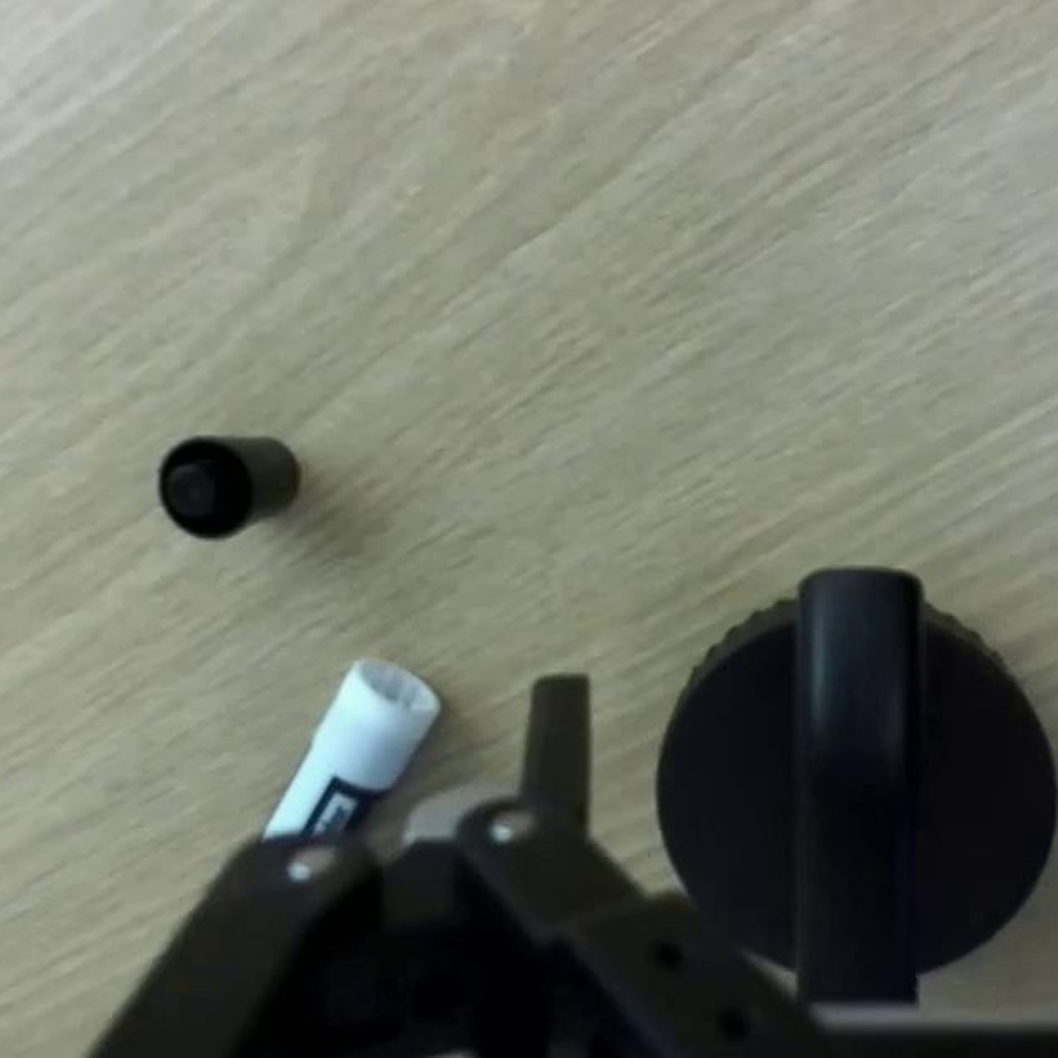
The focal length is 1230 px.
After rotating this photo by 180 degrees, is the lid to the right or left of the small cap at x=228, y=486? Answer in JSON. -> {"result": "left"}
Turn this picture upside down. Is the small cap at x=228, y=486 then on the right or left of the lid? Answer in JSON. -> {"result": "right"}
If you slide a card upward over the picture from the bottom, which of the small cap at x=228, y=486 or the lid disappears sooner? Answer in JSON. -> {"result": "the lid"}
Treating the image as a 2D array with row 0 at the bottom, is the small cap at x=228, y=486 in a higher-numbered row than the lid? Answer in JSON. -> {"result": "yes"}
